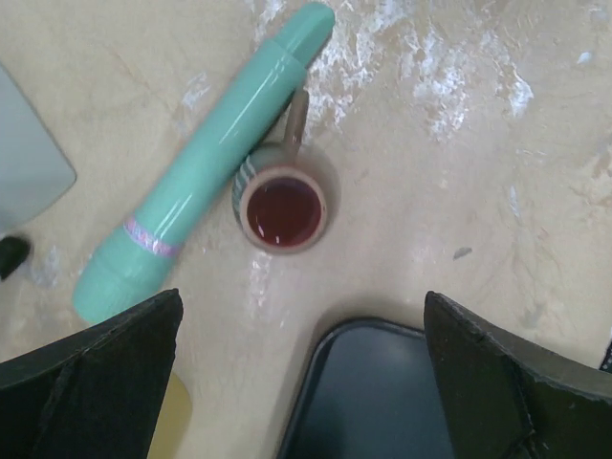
forward reach from the gripper tips to the teal pen:
2.4 in
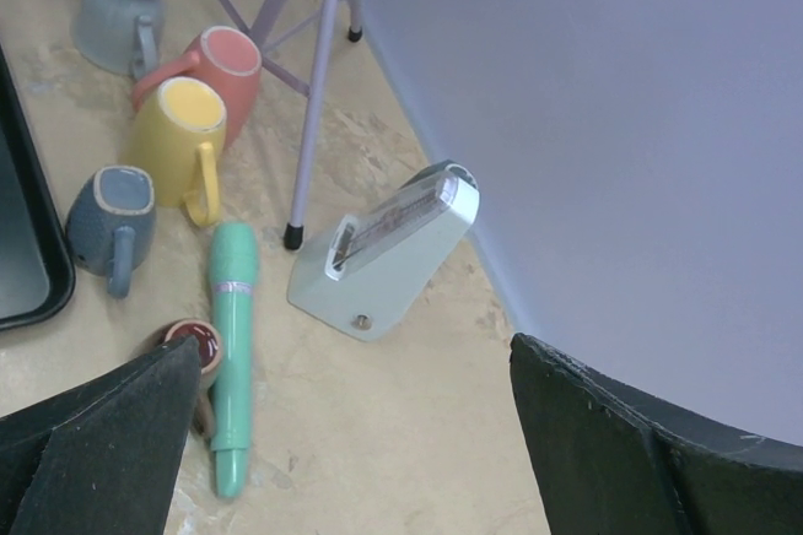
forward reach from the gripper tips to the teal pen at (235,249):
10.4 in
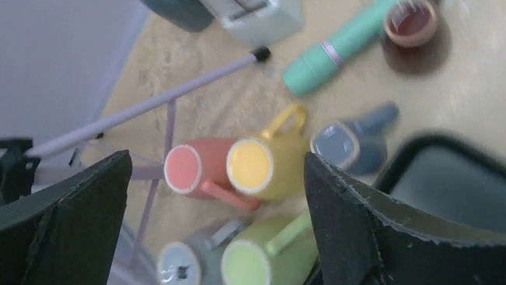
forward reach from the gripper tips to the light green mug at (270,254):
1.0 in
